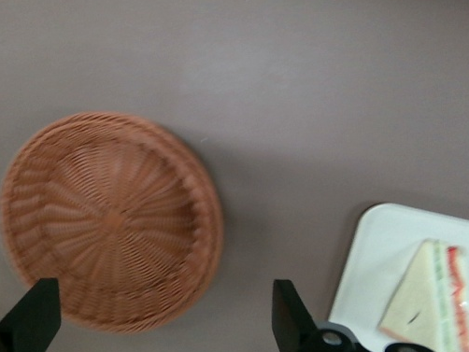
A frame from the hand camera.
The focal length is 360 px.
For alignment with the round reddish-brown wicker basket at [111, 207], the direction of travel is left.
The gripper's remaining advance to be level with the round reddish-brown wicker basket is 33.3 cm.
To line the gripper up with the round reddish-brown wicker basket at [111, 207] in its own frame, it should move 10.2 cm left and 5.8 cm down.
